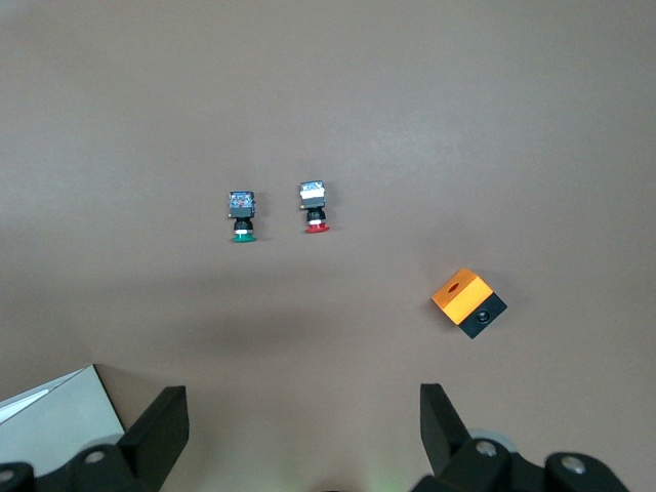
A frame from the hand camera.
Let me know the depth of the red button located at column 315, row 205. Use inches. ~23.9 inches
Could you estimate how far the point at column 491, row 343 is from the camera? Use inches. ~25.8 inches
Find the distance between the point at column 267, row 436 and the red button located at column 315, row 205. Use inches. ~16.3 inches
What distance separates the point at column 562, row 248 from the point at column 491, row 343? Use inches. ~7.5 inches
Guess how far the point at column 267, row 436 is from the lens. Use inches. ~27.3 inches
